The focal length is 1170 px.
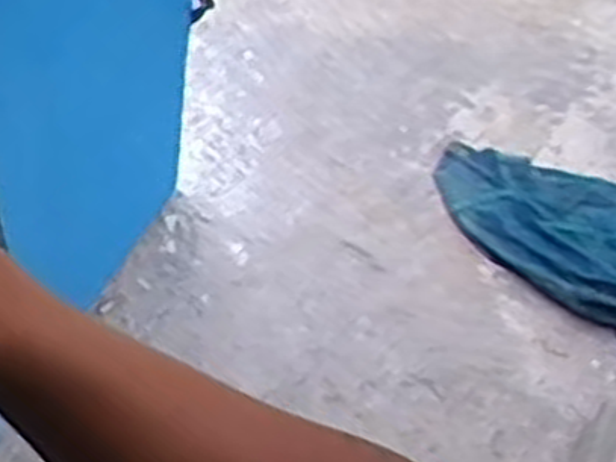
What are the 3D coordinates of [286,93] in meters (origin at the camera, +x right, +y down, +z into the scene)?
(-0.031, -0.200, 1.705)

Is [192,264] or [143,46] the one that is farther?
[192,264]

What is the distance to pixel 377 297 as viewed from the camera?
160.4cm

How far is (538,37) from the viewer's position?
1.78m

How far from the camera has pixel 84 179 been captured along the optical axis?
1.41 m

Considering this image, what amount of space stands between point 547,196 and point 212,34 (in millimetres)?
521

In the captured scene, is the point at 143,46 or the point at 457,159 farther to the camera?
the point at 457,159

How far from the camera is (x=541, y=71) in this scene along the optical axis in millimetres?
1766

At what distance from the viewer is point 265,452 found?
18.47 inches

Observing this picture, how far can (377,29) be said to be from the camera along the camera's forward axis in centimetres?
176.3

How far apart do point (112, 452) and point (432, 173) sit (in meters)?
1.26

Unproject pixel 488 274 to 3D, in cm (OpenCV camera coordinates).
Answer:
(23.6, 5.7, 163.4)

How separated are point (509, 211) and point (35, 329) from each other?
127.2 cm

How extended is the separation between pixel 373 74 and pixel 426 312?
1.192 ft

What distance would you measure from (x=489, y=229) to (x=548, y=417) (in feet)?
0.83

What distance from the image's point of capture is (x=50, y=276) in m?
1.48

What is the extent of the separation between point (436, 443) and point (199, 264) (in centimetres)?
37.9

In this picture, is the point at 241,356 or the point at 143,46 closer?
the point at 143,46

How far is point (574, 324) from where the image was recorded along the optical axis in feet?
5.31

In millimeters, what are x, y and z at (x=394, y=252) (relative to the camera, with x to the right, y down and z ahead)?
(113, 27, 1629)

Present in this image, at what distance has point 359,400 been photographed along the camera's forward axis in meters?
1.55
